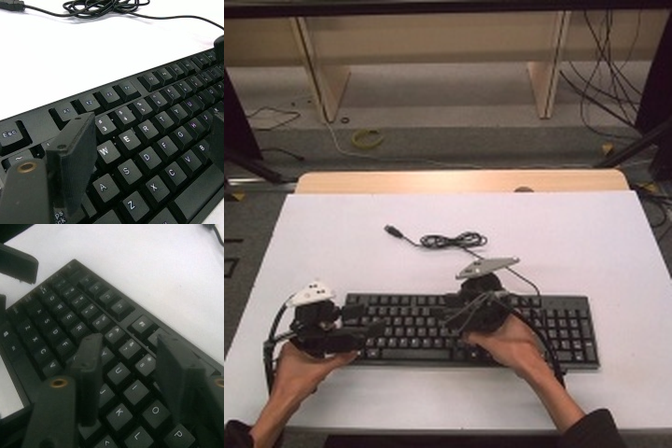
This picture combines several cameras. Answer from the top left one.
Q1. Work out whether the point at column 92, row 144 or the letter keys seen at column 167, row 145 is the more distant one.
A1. letter keys seen at column 167, row 145

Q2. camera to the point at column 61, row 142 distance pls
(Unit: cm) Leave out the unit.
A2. 7.6

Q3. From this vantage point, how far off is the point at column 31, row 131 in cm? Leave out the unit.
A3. 14.0

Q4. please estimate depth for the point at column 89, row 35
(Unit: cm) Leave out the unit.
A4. 24.8

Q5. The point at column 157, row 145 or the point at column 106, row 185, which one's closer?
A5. point at column 106, row 185

